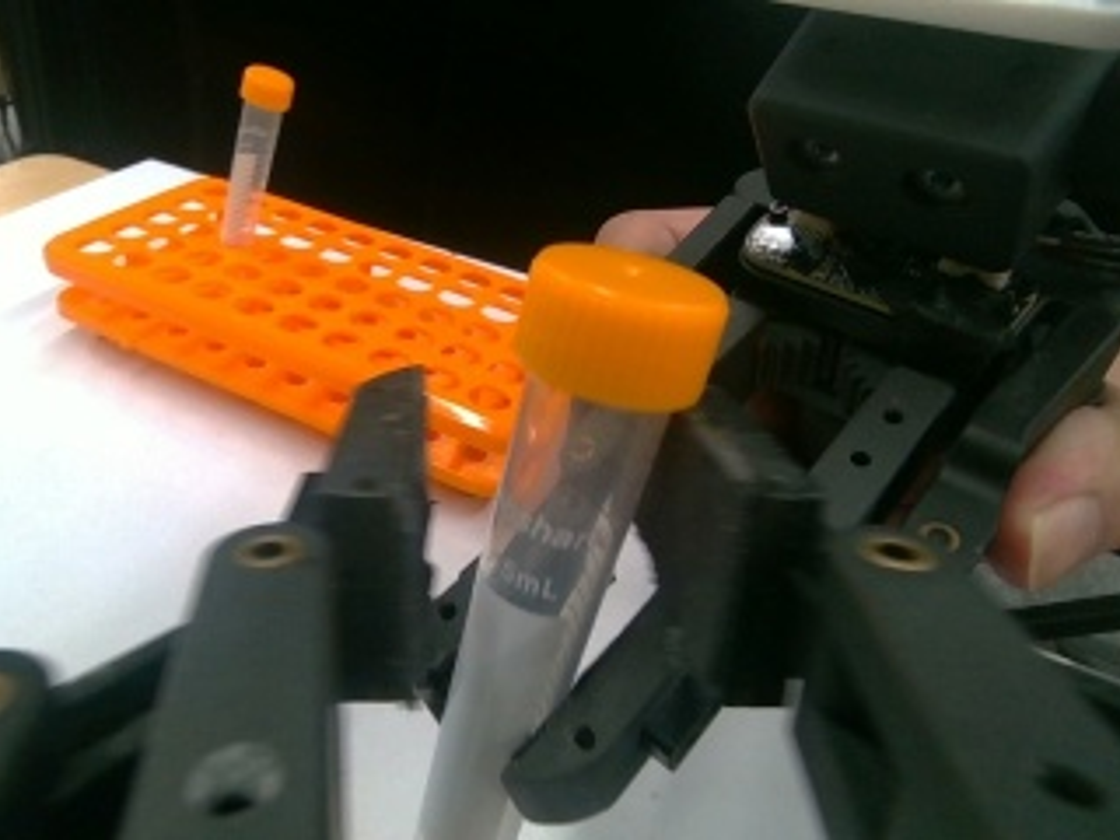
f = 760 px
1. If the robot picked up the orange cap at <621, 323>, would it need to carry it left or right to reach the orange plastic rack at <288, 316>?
left
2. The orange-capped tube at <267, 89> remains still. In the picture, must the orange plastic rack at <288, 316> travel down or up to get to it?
up
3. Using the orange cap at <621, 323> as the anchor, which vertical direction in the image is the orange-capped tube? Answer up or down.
up
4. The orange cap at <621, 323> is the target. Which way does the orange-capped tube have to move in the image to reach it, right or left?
right
